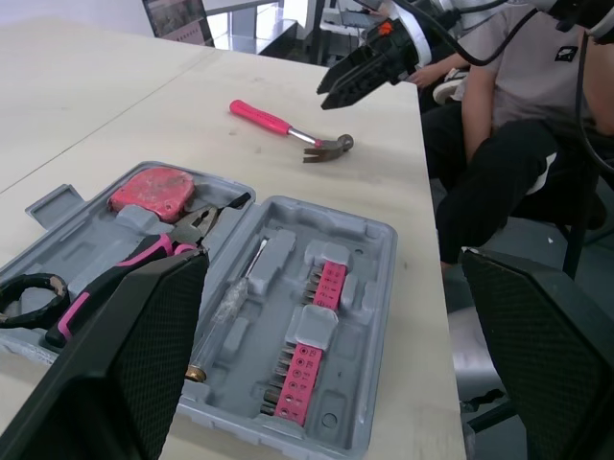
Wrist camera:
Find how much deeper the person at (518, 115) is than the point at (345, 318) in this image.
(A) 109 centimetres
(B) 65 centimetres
B
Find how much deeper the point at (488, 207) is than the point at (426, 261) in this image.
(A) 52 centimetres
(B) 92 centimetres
A
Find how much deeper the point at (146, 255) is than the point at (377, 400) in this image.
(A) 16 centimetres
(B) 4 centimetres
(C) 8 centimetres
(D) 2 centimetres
B
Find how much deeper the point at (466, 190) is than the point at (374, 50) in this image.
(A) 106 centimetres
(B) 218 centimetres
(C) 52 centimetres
C
